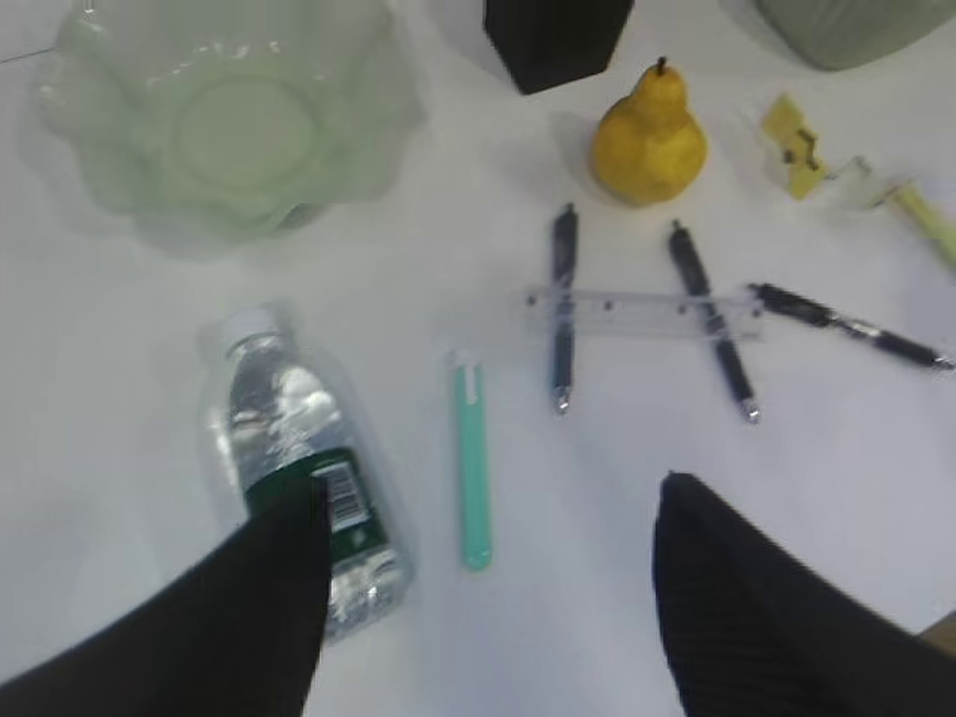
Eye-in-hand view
Would nudging the pear a little to the left in the camera's view make the gap between the pear and the gripper smaller or larger?
Smaller
For the shortest reach from an image edge to the pear, should the arm enter from the right or left edge?
Right
